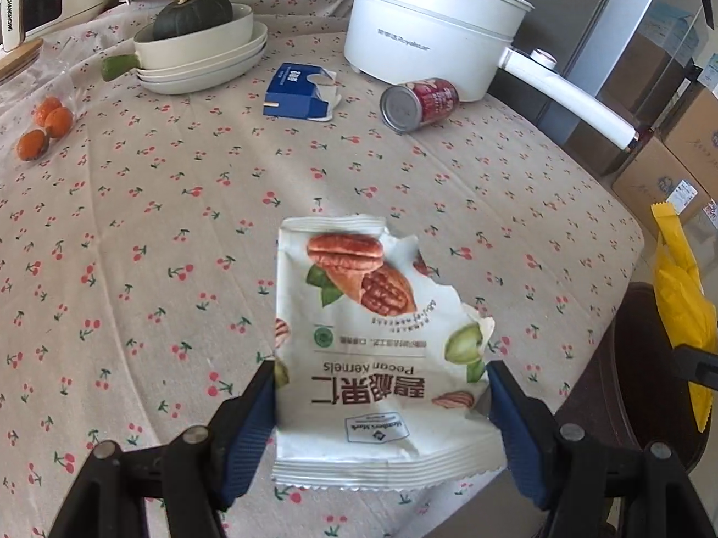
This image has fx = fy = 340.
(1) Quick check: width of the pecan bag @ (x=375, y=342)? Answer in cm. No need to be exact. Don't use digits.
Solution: Seven centimetres.
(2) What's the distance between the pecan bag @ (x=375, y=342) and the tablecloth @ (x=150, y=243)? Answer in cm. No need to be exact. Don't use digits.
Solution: Nineteen centimetres.
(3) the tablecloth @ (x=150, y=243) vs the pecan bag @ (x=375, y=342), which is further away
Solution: The tablecloth.
